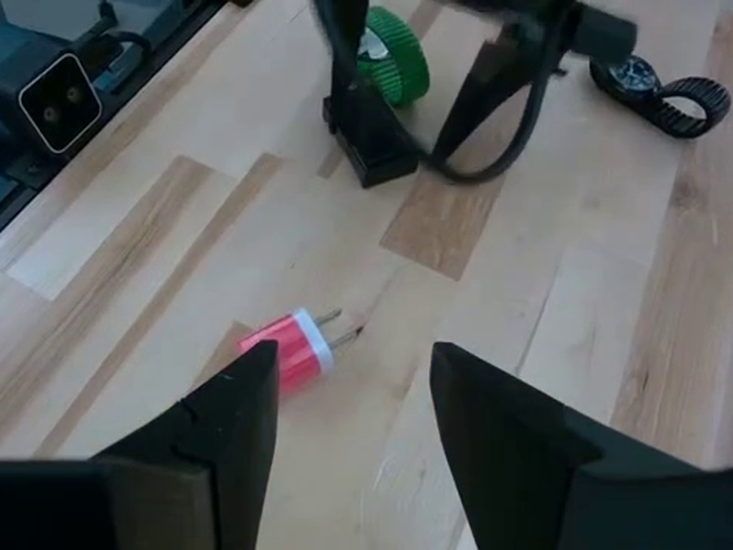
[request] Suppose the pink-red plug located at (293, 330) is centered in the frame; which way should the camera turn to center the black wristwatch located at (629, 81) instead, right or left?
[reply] right
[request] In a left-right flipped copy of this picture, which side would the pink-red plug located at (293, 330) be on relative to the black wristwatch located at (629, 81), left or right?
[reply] right
